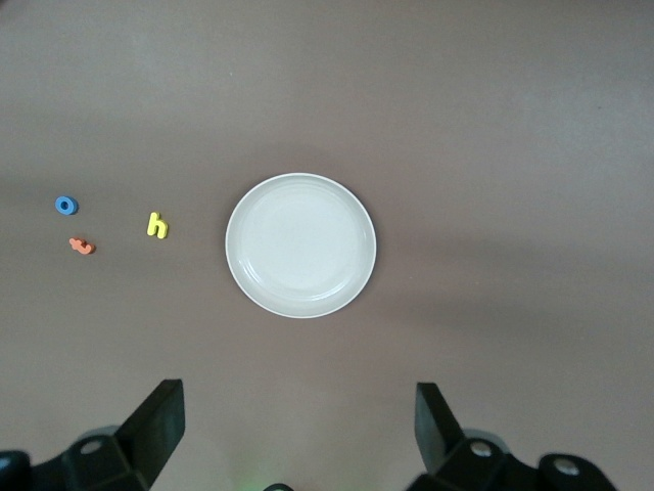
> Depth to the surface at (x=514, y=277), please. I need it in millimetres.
Looks like 547 mm.
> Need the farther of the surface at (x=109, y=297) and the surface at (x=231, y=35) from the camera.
The farther one is the surface at (x=109, y=297).
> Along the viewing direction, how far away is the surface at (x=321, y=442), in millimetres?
631 mm from the camera.
